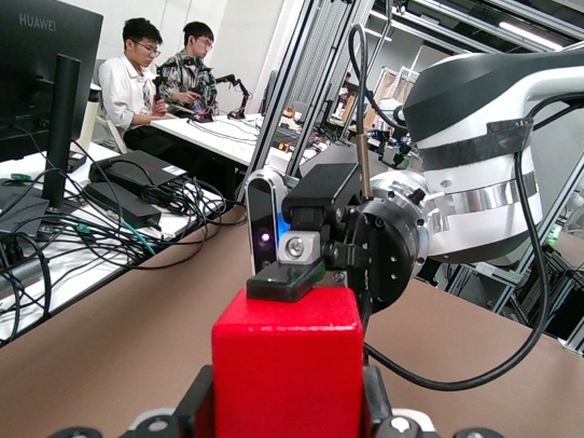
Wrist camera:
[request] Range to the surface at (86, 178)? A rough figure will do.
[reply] The range from the camera to the surface at (86, 178) is 117 cm.
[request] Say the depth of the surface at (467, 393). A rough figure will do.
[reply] The estimated depth of the surface at (467, 393) from the camera is 86 cm.
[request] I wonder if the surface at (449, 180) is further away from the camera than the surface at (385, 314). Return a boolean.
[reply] False
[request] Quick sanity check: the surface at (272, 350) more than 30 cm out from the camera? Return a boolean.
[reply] False
